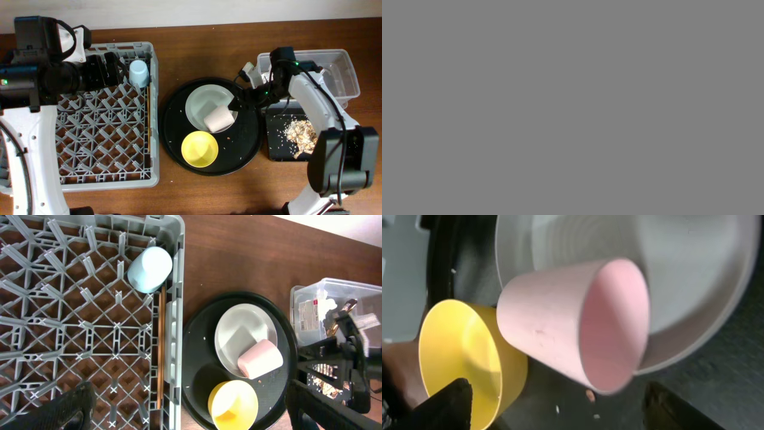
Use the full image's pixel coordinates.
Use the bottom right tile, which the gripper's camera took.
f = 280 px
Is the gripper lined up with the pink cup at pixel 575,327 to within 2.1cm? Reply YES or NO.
YES

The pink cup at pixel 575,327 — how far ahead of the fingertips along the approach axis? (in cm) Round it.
4cm from the fingertips.

